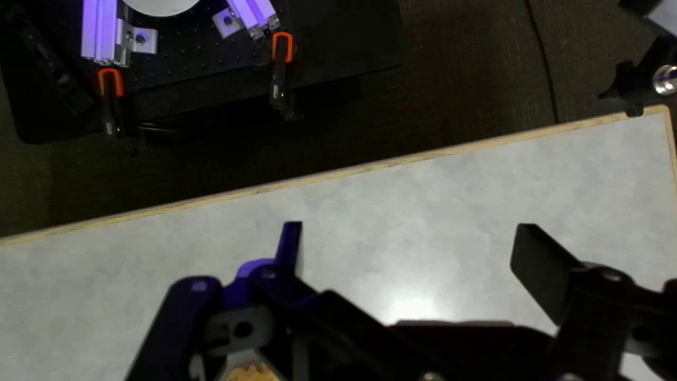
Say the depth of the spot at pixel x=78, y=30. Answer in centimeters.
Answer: It's 55.1 centimeters away.
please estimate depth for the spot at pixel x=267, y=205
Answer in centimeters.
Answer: Close to 55.7 centimeters.
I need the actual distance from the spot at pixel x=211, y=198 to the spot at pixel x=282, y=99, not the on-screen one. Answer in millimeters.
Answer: That's roughly 175 millimeters.
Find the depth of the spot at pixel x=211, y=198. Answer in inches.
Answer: Estimated at 22.1 inches.
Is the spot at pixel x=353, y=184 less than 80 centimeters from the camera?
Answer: Yep.
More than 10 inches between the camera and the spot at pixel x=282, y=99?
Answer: Yep.
